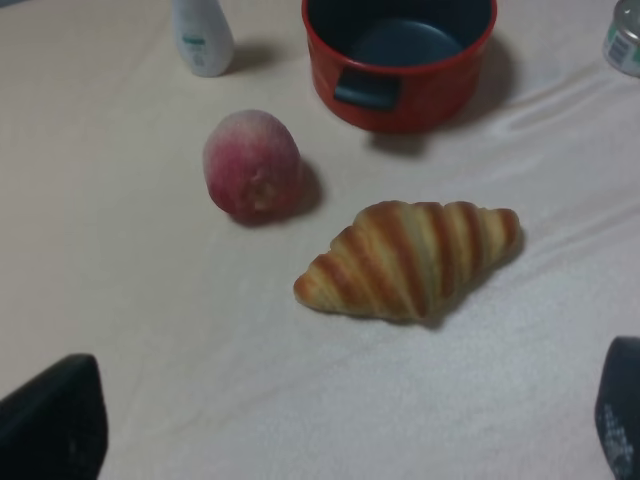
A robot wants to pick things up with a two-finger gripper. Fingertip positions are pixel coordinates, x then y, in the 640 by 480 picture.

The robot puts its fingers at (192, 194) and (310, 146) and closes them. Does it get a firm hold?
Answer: Yes

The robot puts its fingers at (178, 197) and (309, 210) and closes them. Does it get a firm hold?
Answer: No

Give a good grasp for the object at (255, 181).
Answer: [[188, 175], [313, 151]]

